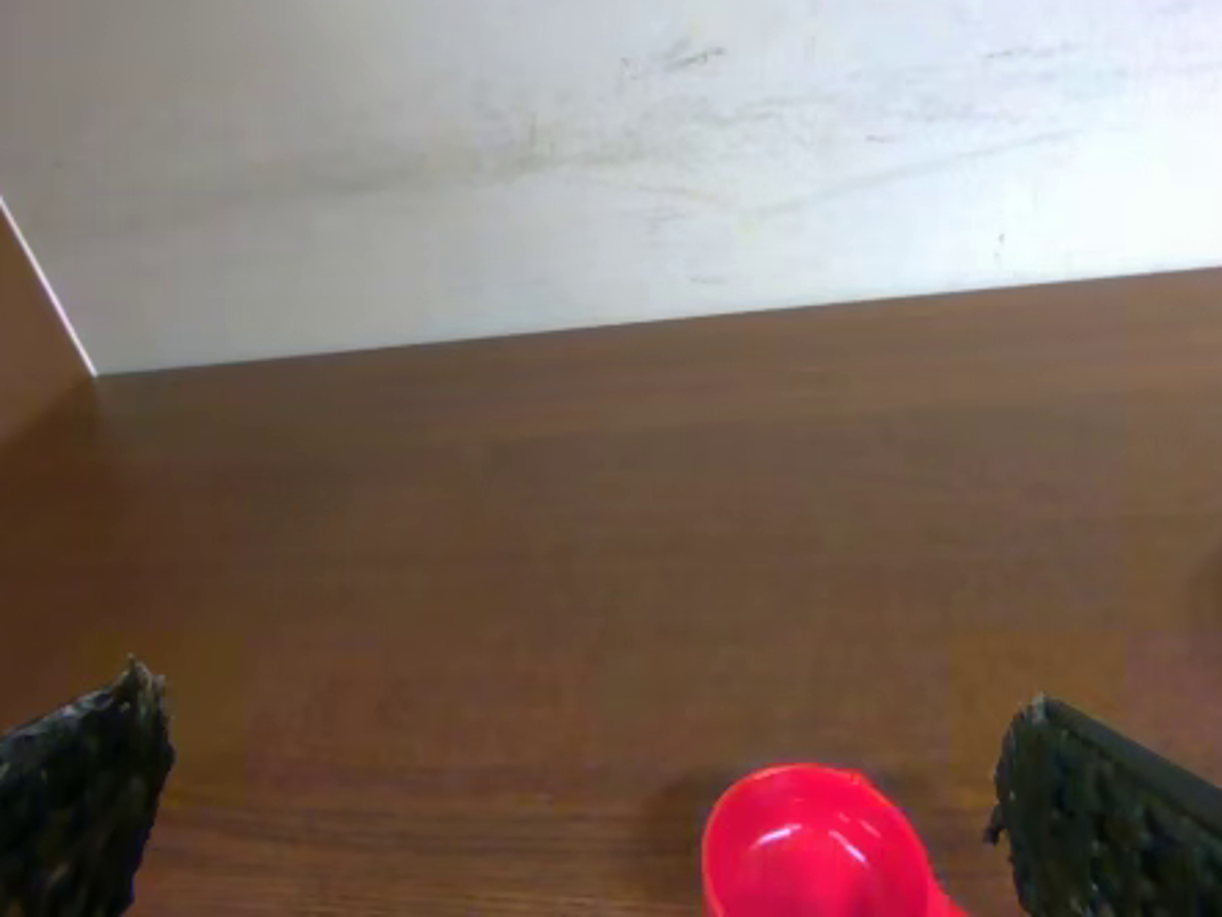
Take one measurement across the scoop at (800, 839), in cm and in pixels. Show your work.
Actual size: about 5.9 cm
Opposite edges: (703, 839), (917, 839)
Size in the image = 917 - 703 = 214 px
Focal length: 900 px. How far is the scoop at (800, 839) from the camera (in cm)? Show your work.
Distance = focal length * actual size / size in the image = 900 * 5.9 / 214 = 24.8 cm
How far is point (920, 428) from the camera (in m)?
0.46
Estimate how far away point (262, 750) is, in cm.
33.9
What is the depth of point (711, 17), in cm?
53.2
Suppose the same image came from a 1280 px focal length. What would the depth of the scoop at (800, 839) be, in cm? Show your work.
Distance = focal length * actual size / size in the image = 1280 * 5.9 / 214 = 35.3 cm
